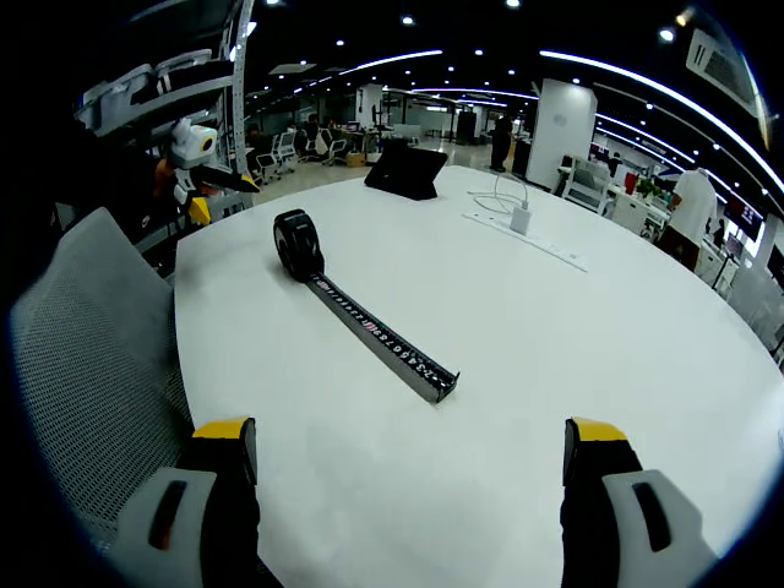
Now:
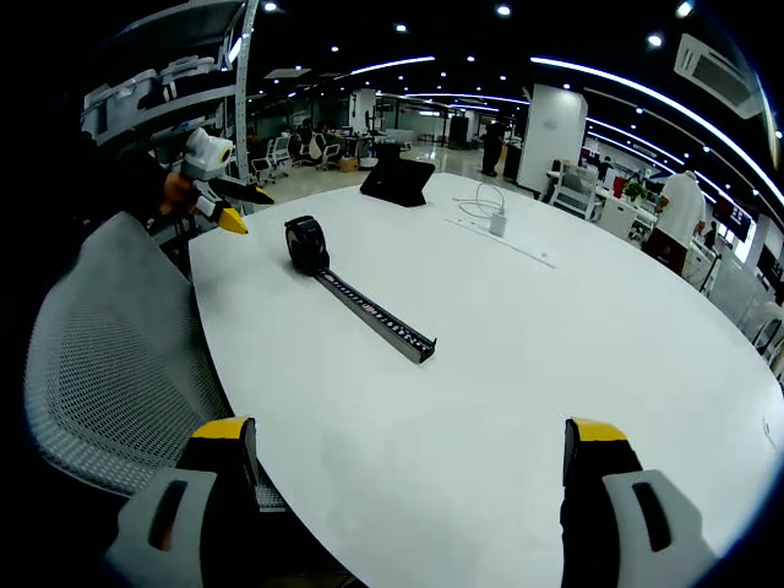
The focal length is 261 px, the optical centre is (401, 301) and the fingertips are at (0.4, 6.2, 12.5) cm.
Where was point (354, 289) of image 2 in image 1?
[351, 298]
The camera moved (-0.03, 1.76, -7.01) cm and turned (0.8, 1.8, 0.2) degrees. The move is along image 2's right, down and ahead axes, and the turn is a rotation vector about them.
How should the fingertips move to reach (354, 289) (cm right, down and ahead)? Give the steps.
In image 1: (351, 298)
Lens distortion: small
Corrected for the turn = (351, 298) rotated by (-0.8, -1.8, -0.2) degrees = (342, 302)
Parallax in y = 302 - 289 = 13 px
Pixels from centre = 302 - 301 = 1 px
Depth = (focal length · move down - pixels from centre · move ahead) / parallax = (261 · 1.76 - 1 · (-7.01)) / 13 = (459.36 - (-7.01)) / 13 = 466.37 / 13 = 35.9 cm
Right of the camera ≈ -6.6 cm
Down from the camera ≈ -1.6 cm
From the fingertips = (right, down, depth) - fingertips = (-6.6, -1.6, 35.9) - (0.4, 6.2, 12.5) = (-7.0, -7.8, 23.4) cm
Between the fingers? no
